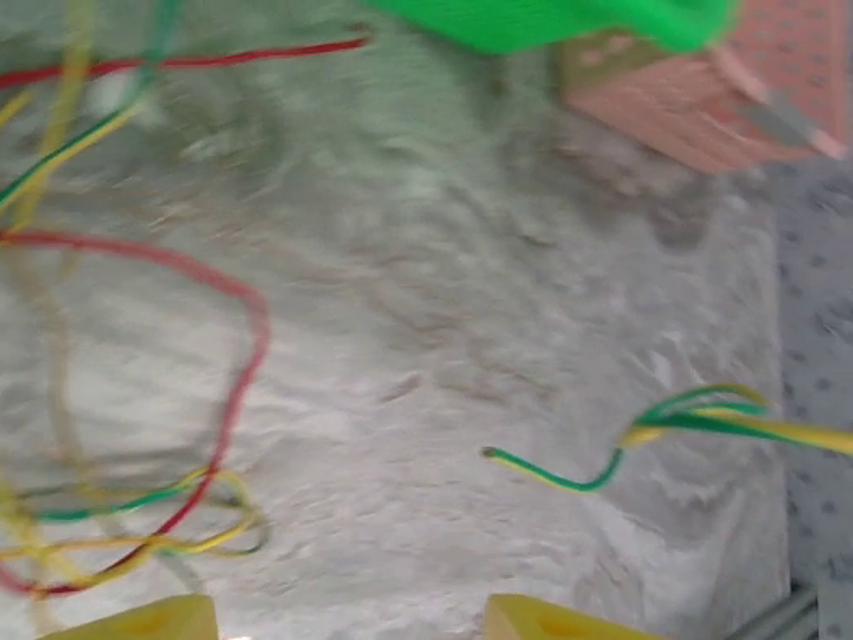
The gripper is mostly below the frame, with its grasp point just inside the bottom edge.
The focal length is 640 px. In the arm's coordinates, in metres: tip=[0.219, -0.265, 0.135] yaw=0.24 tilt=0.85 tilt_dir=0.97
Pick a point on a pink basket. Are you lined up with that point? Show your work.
Pink basket: pixel (757, 98)
Where the gripper would land if lowered vertically: (82, 537)
Error right in the image: about 0.287 m
Error up in the image: about 0.195 m
Image right, in the arm's axes = (cos(yaw), sin(yaw)) = (cos(0.24), sin(0.24)) = (0.971, 0.238)
Image up, in the arm's axes = (-sin(yaw), cos(yaw)) = (-0.238, 0.971)
Move = error right * image right + error up * image up = 0.287 * (0.971, 0.238) + 0.195 * (-0.238, 0.971) = (0.232, 0.258) m
Target = tip + move = (0.219, -0.265) + (0.232, 0.258) = (0.451, -0.007) m
Distance to move = sqrt(0.232^2 + 0.258^2) = 0.347 m
Lined up (within 0.02 m)? 0.347 >= 0.02, so no
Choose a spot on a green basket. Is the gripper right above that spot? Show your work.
Green basket: pixel (489, 25)
Where the gripper would land if lowered vertically: (82, 537)
Error right in the image: about 0.145 m
Error up in the image: about 0.199 m
Image right, in the arm's axes = (cos(yaw), sin(yaw)) = (cos(0.24), sin(0.24)) = (0.971, 0.238)
Image up, in the arm's axes = (-sin(yaw), cos(yaw)) = (-0.238, 0.971)
Move = error right * image right + error up * image up = 0.145 * (0.971, 0.238) + 0.199 * (-0.238, 0.971) = (0.093, 0.228) m
Target = tip + move = (0.219, -0.265) + (0.093, 0.228) = (0.312, -0.037) m
Distance to move = sqrt(0.093^2 + 0.228^2) = 0.246 m
Lined up (within 0.02 m)? 0.246 >= 0.02, so no
